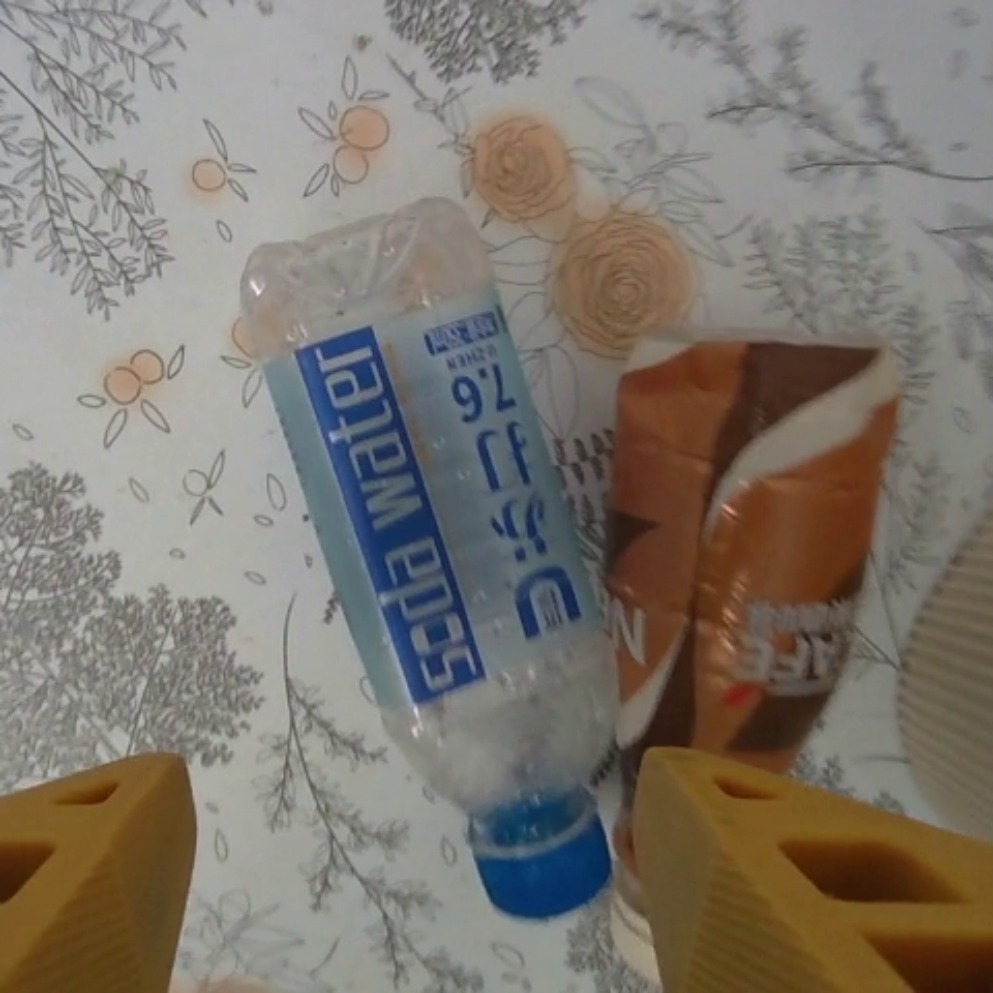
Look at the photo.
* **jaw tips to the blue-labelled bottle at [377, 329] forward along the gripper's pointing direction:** 3.4 inches
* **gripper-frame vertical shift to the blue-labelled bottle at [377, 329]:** Up: 1.2 inches
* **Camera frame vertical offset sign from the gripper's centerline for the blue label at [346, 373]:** Up
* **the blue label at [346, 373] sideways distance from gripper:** Left: 0.5 inches
